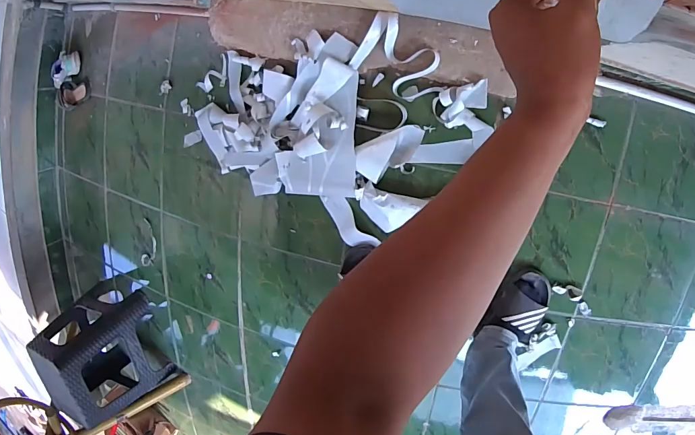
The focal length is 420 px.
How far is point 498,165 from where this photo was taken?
0.813 ft

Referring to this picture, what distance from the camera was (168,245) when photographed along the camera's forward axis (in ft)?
4.149

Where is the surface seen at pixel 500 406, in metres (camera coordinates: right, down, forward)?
(0.276, 0.380, 0.715)

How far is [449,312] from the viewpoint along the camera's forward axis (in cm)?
25.7

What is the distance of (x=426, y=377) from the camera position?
0.265 metres

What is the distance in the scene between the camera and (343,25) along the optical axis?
0.855m

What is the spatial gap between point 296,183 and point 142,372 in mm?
951

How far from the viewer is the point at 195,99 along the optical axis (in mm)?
1063

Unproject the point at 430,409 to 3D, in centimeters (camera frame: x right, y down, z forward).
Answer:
(22.3, 59.5, 117.1)

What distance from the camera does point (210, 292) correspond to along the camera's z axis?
4.097ft

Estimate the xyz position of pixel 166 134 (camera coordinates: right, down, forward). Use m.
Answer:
(-0.554, -0.227, 1.146)

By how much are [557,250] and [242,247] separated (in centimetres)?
83.1

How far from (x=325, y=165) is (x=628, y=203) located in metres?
0.716

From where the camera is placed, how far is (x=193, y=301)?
4.253 feet

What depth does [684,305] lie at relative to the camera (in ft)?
2.709
